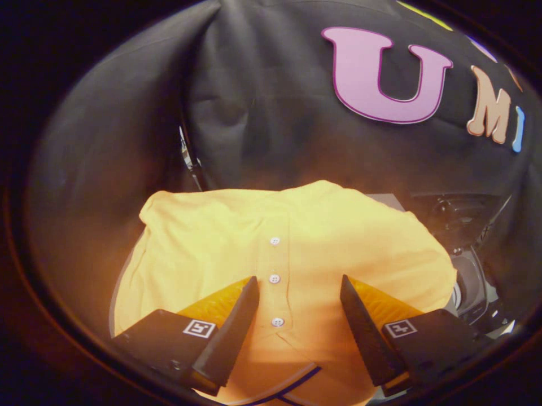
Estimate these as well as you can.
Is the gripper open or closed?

The gripper is open.

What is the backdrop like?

The backdrop is dark, wrinkled material decorated with colorful letters.

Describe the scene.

A yellow garment with a row of white buttons lies in front of a two-fingered gripper. Behind it is dark, wrinkled material with colorful letters on it, including a large pink U. Some dark equipment is partly visible on the right.

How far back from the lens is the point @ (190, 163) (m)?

approx. 0.444m

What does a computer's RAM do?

It temporarily holds the data and programs that the computer is currently using.

